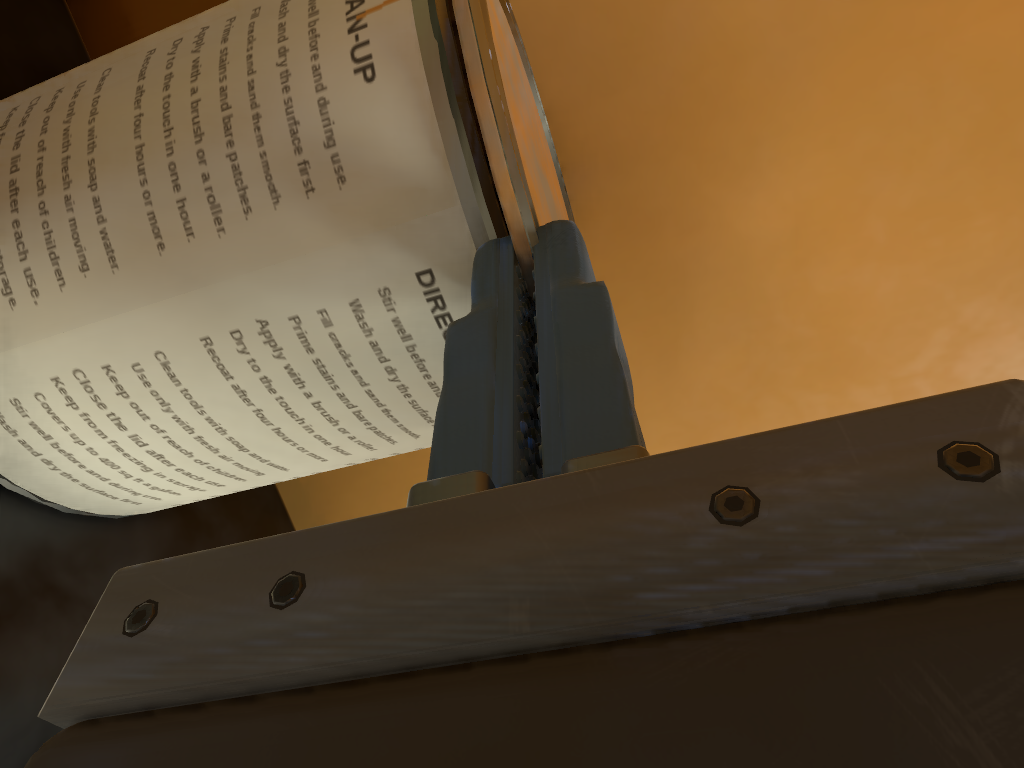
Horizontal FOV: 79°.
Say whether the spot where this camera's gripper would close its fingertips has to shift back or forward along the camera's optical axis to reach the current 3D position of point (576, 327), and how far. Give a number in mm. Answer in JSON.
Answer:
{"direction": "back", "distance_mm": 41}

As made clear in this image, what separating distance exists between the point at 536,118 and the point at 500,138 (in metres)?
0.118

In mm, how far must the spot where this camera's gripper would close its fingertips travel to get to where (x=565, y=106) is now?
215

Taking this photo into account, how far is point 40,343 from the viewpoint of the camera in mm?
179

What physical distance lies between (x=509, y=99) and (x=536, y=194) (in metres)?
0.025

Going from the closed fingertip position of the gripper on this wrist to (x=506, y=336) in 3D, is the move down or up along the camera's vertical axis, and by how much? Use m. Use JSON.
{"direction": "down", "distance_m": 0.020}

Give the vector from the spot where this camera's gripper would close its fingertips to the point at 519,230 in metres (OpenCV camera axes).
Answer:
(-0.004, -0.005, -0.015)

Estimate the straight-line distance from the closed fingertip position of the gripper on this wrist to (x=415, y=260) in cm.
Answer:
3.0

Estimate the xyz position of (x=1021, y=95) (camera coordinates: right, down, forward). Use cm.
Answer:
(24.4, -13.8, 30.0)

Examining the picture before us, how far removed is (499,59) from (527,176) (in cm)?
3.3

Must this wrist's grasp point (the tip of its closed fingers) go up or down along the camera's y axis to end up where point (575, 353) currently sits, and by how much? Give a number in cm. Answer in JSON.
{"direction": "down", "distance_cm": 2.4}

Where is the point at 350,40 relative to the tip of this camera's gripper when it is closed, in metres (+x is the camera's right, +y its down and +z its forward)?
(-0.045, -0.056, 0.002)

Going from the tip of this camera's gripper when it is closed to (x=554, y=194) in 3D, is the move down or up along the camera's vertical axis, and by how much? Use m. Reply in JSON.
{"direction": "up", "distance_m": 0.042}

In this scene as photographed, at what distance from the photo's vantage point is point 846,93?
1.016ft

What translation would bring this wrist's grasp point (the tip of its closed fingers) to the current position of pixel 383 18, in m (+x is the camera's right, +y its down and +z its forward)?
(-0.037, -0.060, 0.001)

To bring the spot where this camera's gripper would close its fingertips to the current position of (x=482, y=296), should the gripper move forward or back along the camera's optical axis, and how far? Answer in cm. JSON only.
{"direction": "back", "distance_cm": 2.2}

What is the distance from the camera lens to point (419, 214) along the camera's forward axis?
0.499 ft

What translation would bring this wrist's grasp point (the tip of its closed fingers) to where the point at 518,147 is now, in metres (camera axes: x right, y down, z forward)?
(-0.004, -0.031, 0.008)

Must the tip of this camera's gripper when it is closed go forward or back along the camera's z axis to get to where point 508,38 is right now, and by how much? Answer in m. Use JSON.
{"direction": "forward", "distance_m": 0.055}

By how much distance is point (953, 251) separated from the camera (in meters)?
0.324
